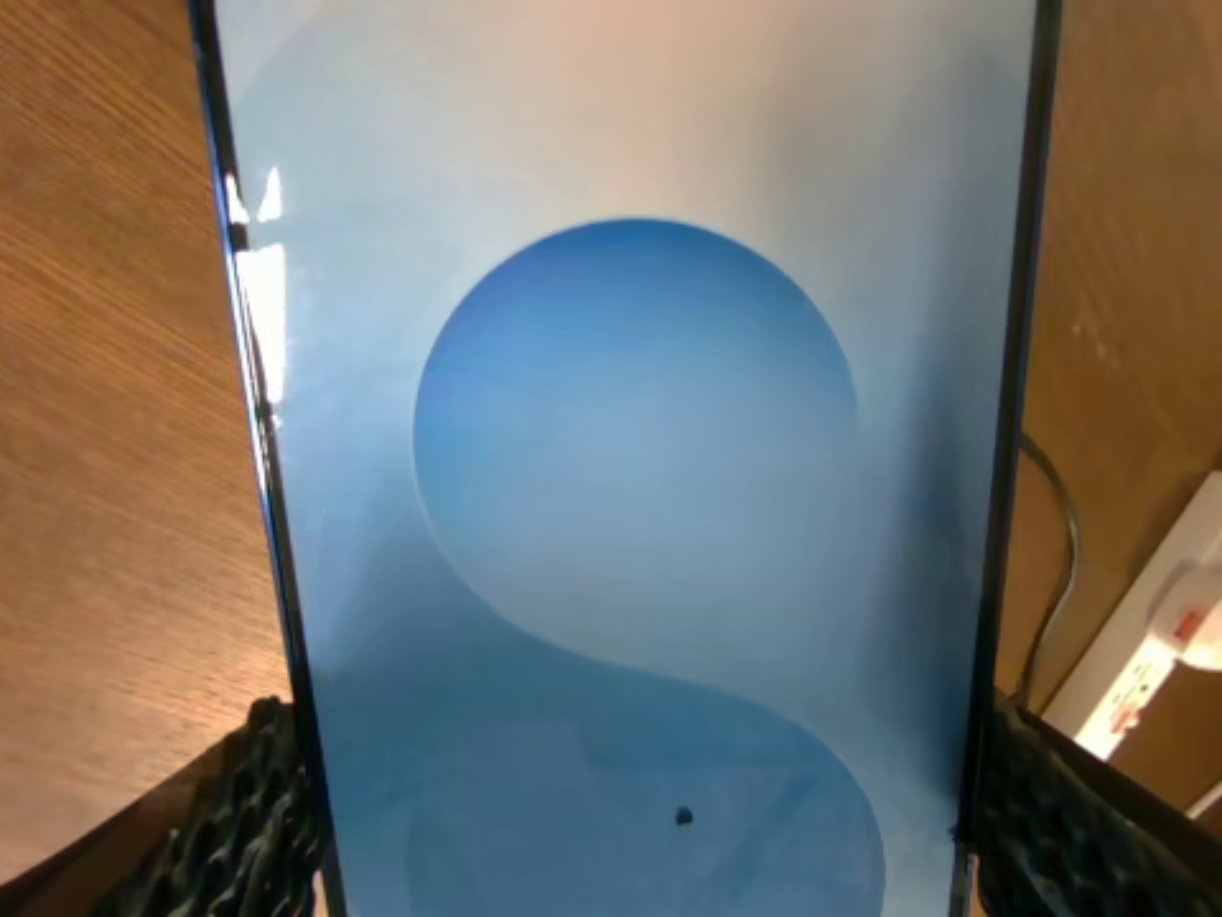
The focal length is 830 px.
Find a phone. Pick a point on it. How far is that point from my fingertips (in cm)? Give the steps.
Where the fingertips would meet: at (647, 752), depth ~ 9.5 cm
Phone: at (635, 227), depth ~ 7.6 cm
Ahead = object depth - fingertip depth = 7.6 - 9.5 = -1.9 cm
Right of the fingertips ~ -0.1 cm
Down from the fingertips ~ -5.5 cm
Total distance = sqrt(ahead**2 + right**2 + down**2) = sqrt((-1.9)**2 + (-0.1)**2 + (-5.5)**2) = 5.8 cm
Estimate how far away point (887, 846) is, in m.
0.095
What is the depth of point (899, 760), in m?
0.092
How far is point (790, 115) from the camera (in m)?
0.074
